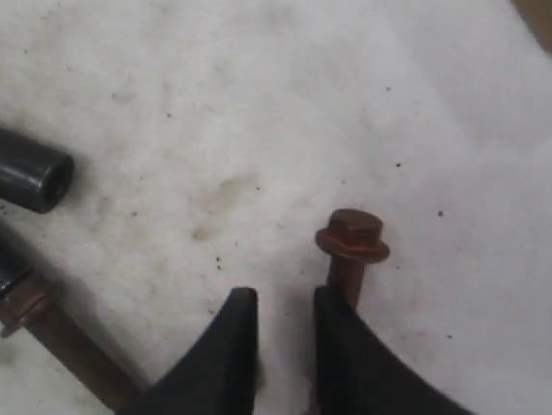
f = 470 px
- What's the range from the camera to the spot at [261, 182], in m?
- 0.141 meters from the camera.
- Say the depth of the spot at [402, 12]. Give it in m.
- Close to 0.129 meters.
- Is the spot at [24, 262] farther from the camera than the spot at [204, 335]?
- Yes
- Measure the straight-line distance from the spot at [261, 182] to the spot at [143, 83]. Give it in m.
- Estimated: 0.044 meters.
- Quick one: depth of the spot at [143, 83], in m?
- About 0.136 meters from the camera.
